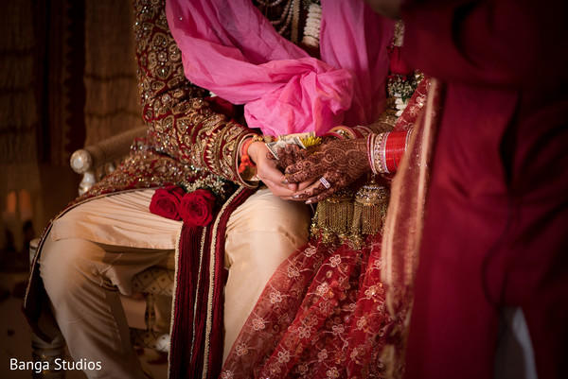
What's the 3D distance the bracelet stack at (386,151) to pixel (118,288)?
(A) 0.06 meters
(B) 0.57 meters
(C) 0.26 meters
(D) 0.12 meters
(B) 0.57 meters
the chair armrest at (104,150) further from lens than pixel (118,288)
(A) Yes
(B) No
(A) Yes
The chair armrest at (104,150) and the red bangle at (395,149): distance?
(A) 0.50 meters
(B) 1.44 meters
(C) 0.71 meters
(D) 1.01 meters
(C) 0.71 meters
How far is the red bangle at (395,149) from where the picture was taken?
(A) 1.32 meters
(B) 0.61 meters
(A) 1.32 meters
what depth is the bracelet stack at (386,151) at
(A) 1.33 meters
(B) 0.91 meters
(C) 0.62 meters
(A) 1.33 meters
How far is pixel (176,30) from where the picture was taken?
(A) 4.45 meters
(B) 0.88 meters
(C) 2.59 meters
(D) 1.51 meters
(D) 1.51 meters
